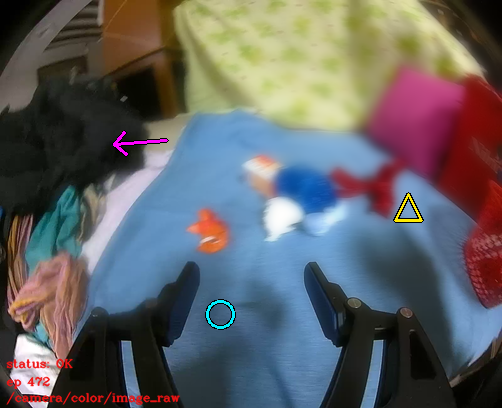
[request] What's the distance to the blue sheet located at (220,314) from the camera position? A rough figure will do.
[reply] About 20 centimeters from the camera.
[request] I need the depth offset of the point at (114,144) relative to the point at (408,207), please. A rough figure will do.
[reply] Estimated 9 centimeters.
